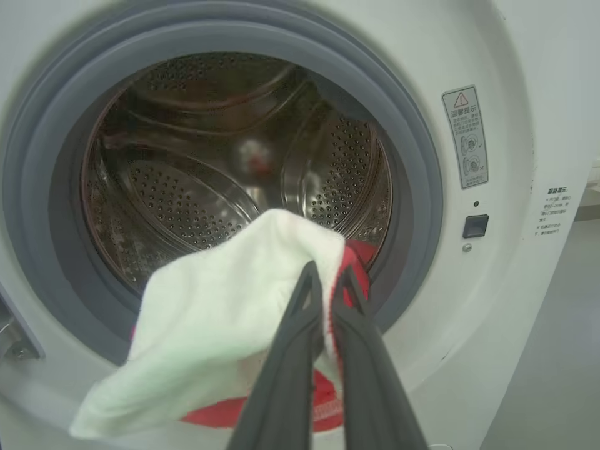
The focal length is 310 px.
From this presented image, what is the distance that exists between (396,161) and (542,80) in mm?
117

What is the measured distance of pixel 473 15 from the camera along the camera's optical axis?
0.192m

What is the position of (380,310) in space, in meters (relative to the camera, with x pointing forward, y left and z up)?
(0.300, -0.082, -0.088)

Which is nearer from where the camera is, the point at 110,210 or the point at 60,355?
the point at 60,355

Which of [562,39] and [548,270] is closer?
[562,39]

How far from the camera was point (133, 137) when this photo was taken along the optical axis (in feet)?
1.809

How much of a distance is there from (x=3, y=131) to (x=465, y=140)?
319 millimetres

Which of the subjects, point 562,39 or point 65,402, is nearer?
point 562,39

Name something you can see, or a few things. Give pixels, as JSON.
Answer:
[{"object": "clothes", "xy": [220, 312]}]

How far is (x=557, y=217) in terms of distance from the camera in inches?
10.10

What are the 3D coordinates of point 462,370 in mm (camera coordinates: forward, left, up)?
(332, -191, -172)

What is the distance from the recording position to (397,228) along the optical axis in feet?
0.950

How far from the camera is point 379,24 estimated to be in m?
0.196

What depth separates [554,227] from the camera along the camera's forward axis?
261 millimetres

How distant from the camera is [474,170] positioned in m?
0.248

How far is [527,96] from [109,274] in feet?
1.306

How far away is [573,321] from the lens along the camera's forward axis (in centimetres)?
74.7

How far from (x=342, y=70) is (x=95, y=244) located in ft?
0.890
